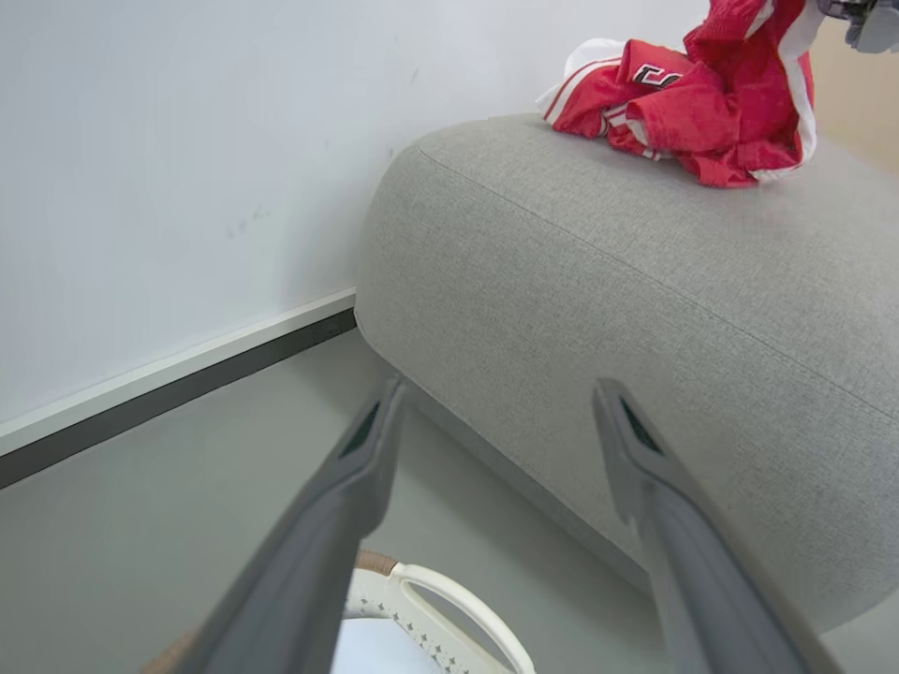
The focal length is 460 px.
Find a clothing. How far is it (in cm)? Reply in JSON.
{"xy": [706, 106], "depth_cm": 37.8}
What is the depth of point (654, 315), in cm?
32.4
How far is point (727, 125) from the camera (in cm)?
38.4
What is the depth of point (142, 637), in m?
0.360
